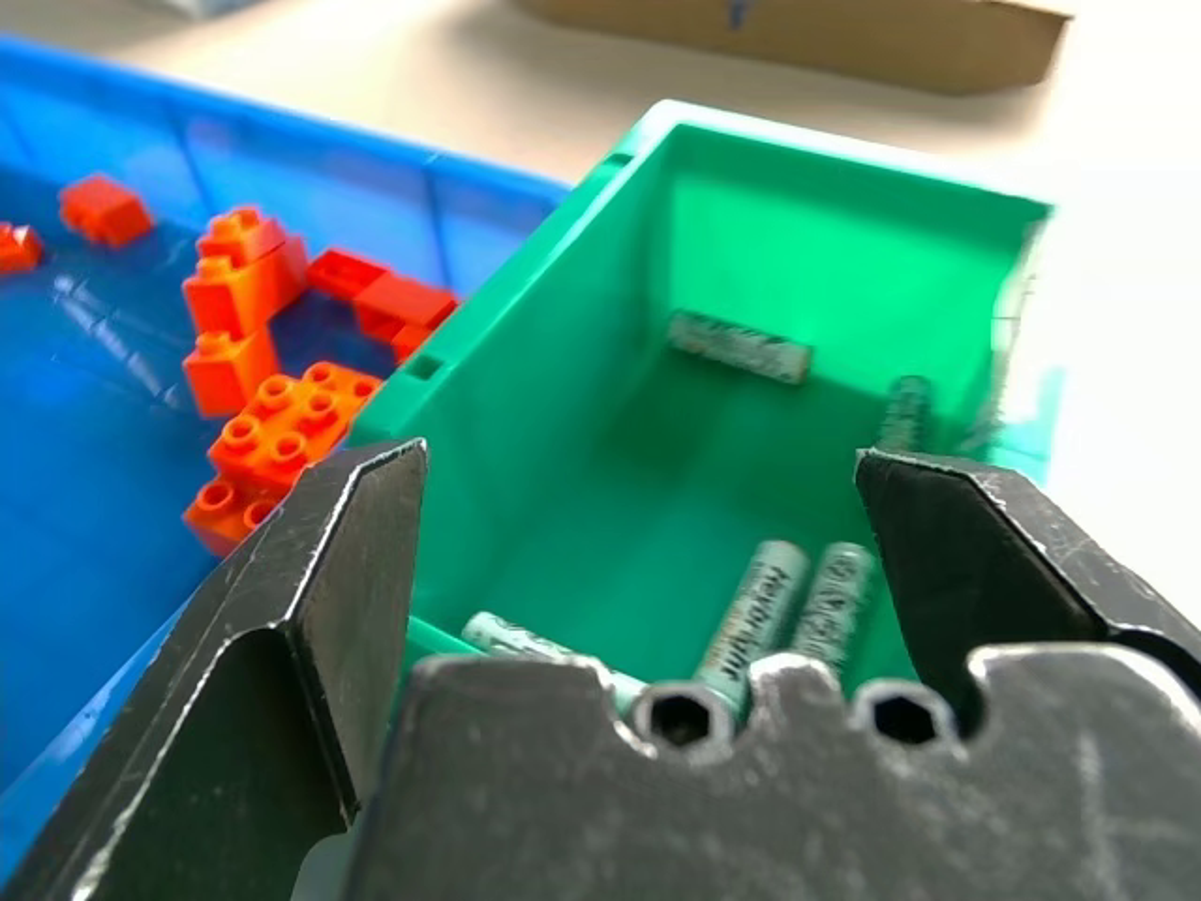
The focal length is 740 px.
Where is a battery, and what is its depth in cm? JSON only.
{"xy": [753, 624], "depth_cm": 19.1}
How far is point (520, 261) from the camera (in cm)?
18.9
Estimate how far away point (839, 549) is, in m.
0.206
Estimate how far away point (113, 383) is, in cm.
27.3
